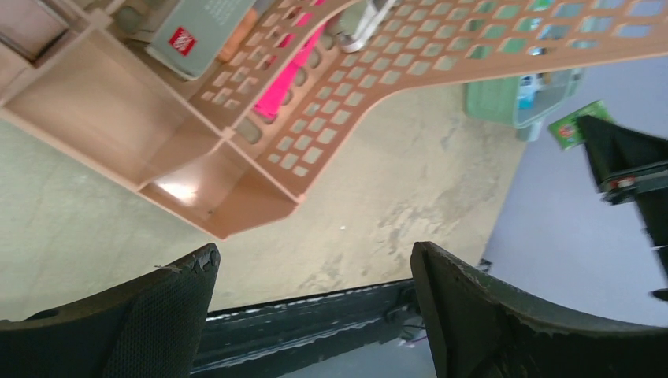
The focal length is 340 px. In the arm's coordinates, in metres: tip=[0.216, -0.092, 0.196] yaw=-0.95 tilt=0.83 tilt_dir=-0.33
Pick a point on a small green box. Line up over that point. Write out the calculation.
Small green box: pixel (564, 130)
Going straight down, the gripper lands at: (178, 156)
Error right in the image ~ 0.382 m
Error up in the image ~ -0.001 m
Image right, in the arm's axes = (cos(yaw), sin(yaw)) = (cos(-0.95), sin(-0.95)) = (0.582, -0.813)
Image up, in the arm's axes = (-sin(yaw), cos(yaw)) = (0.813, 0.582)
Move = error right * image right + error up * image up = 0.382 * (0.582, -0.813) + (-0.001) * (0.813, 0.582) = (0.222, -0.311) m
Goal = tip + move = (0.216, -0.092) + (0.222, -0.311) = (0.438, -0.403) m
Length of the move = sqrt(0.222**2 + (-0.311)**2) = 0.382 m
Lined up already (within 0.02 m)? 0.382 >= 0.02, so no
